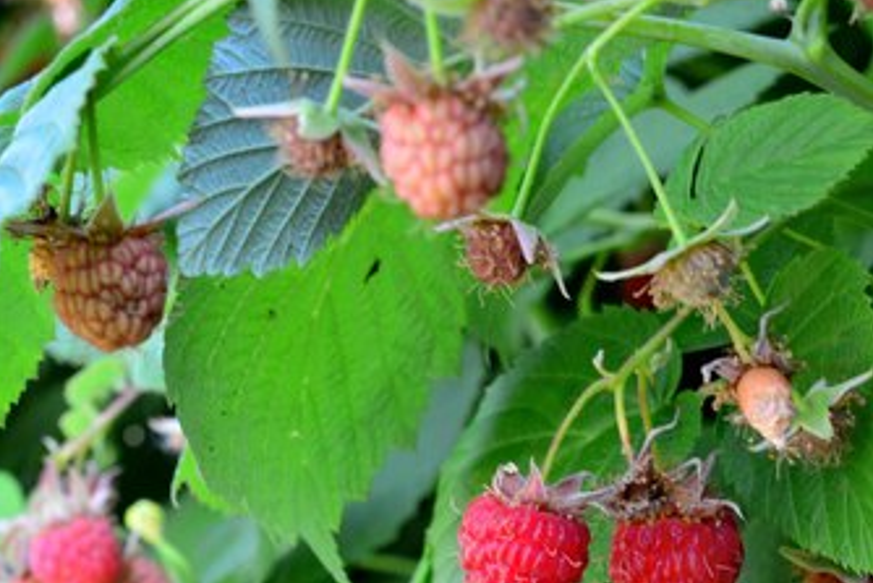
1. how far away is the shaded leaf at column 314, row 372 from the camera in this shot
47.4 centimetres
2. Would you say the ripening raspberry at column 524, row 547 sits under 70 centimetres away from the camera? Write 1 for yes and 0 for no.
1
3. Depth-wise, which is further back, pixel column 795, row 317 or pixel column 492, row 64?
Pixel column 795, row 317
